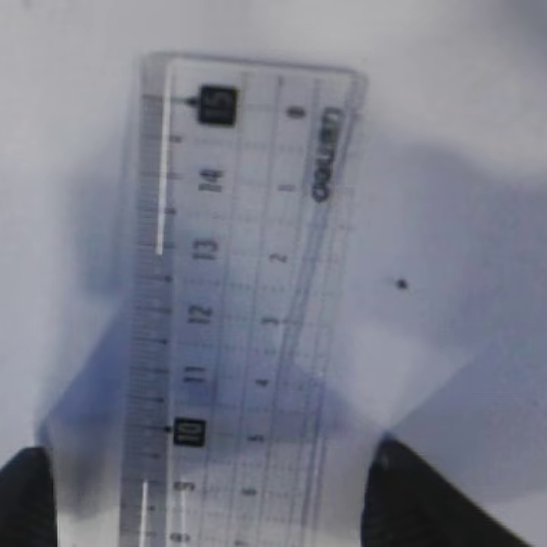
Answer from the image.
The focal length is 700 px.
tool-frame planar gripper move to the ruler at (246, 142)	Right: 1 centimeter and up: 6 centimeters
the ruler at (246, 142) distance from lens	10 centimeters
